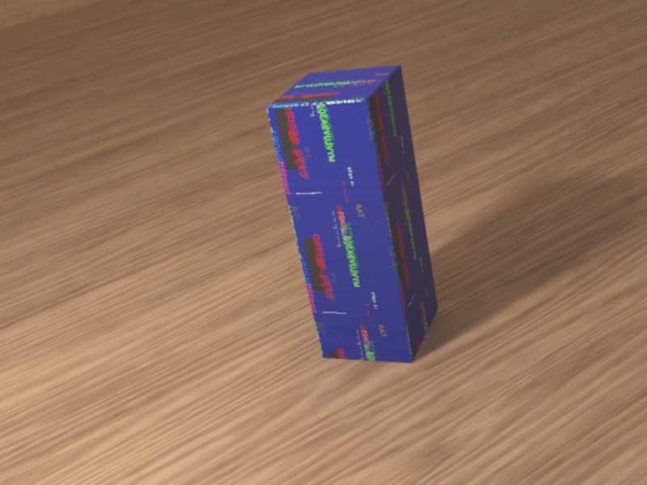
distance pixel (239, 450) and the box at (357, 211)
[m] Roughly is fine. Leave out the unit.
0.17
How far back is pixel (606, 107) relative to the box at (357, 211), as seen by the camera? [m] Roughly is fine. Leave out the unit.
0.43
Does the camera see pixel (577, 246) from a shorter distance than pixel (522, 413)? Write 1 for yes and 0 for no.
0
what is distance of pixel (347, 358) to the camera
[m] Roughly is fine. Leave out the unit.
0.62
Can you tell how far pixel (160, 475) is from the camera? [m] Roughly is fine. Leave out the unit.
0.54
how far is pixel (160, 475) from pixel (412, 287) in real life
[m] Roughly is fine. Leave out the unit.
0.21
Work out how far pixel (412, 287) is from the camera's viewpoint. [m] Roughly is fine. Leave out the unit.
0.60
